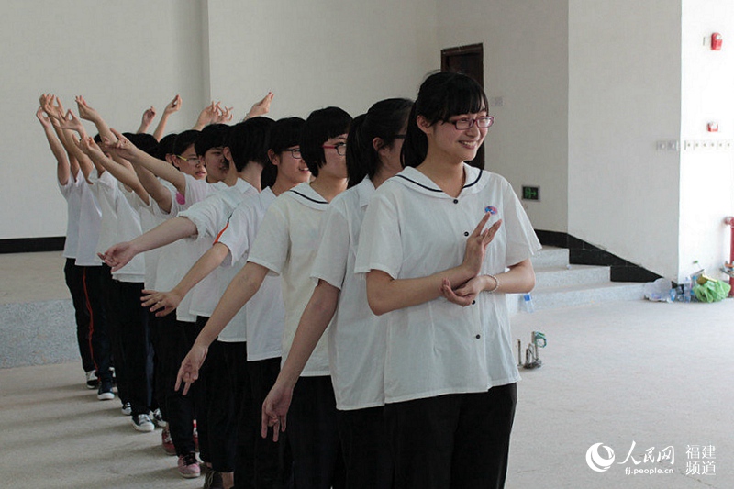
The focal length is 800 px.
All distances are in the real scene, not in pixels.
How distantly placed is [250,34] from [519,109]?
124 inches

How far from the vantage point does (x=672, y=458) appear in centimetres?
351

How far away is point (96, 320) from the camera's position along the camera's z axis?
474 cm

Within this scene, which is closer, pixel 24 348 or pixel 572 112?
pixel 24 348

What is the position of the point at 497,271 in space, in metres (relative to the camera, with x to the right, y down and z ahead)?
(0.30, 0.06, 1.82)

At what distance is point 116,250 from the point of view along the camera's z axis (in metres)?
2.52

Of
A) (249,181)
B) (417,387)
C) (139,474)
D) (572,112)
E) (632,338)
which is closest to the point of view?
(417,387)

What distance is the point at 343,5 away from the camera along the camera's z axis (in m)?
9.70

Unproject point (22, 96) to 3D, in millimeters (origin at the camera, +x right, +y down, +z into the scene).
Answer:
(-3579, -1535, 8336)

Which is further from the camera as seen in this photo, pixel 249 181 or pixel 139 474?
pixel 139 474

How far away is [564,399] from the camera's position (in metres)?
4.47

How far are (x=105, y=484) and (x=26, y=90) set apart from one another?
20.2 feet

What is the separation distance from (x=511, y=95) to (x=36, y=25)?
5.17m

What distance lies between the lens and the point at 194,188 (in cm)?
339

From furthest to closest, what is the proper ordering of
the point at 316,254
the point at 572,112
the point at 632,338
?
1. the point at 572,112
2. the point at 632,338
3. the point at 316,254

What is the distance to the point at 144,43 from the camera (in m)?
8.78

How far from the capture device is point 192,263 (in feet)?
10.4

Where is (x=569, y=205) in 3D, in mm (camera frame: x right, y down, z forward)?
(2121, -404, 8414)

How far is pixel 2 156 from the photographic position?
8.34 metres

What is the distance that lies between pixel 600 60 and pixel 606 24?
36cm

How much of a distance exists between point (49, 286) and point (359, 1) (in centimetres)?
540

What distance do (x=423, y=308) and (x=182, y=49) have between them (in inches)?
312

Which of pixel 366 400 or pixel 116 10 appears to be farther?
pixel 116 10
